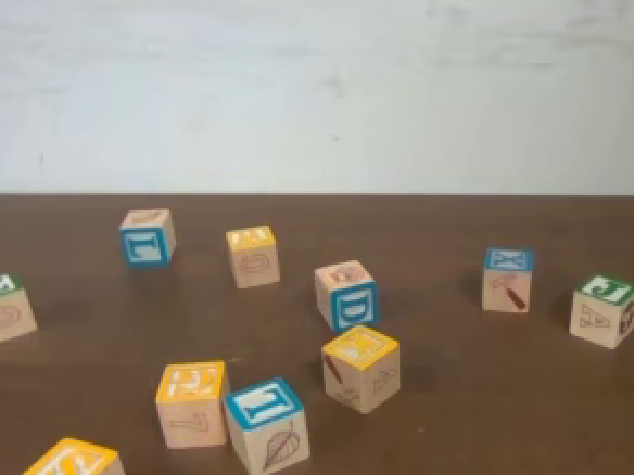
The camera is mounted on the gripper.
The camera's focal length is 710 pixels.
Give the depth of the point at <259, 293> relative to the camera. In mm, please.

492 mm or so.

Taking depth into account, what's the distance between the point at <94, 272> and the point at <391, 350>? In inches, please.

My estimate is 10.6 in.

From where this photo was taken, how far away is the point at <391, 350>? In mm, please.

365 mm, roughly.

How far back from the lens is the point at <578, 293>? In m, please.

Depth: 0.402 m.

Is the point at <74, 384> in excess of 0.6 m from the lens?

Nope

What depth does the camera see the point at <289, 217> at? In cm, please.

It's about 60.1 cm away.

